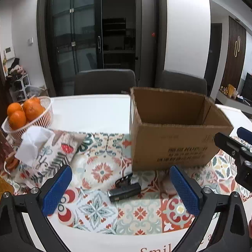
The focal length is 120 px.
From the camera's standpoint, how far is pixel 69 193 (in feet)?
0.72

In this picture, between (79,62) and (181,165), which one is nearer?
(181,165)

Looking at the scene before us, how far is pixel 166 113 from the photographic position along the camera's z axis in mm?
336

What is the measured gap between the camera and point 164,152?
226mm

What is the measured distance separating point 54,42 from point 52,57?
0.21 m

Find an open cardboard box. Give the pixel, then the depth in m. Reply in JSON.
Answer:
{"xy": [172, 143], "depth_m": 0.208}

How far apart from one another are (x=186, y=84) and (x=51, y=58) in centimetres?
162.9

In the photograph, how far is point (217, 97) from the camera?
6.861 feet

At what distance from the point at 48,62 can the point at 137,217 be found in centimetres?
182.5

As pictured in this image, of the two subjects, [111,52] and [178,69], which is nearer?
[178,69]

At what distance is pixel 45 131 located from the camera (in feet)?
0.83

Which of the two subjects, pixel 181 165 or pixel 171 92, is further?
pixel 171 92

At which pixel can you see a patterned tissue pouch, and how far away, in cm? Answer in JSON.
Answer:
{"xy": [48, 153], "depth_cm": 23.2}

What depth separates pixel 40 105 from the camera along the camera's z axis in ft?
1.12

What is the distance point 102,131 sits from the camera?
389 millimetres

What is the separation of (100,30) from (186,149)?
146.9 centimetres

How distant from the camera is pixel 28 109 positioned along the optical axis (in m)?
0.30

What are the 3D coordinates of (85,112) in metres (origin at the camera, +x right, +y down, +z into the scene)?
(-0.171, -0.059, 0.482)

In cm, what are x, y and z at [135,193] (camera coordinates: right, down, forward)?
(2.0, 14.0, 22.1)
